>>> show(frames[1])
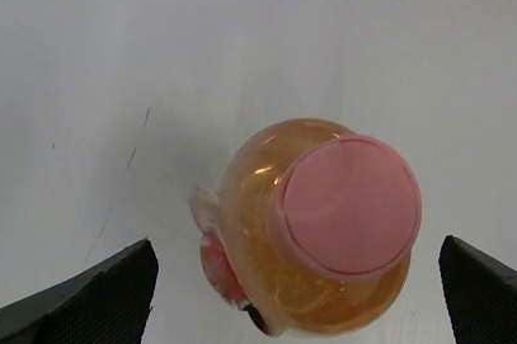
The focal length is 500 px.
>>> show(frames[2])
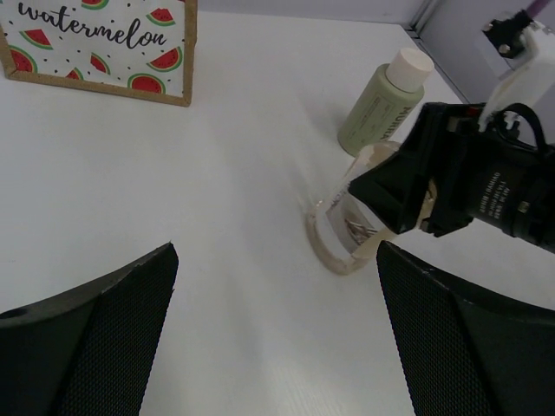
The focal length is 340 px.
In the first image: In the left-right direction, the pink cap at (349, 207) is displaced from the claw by 1.1 cm right.
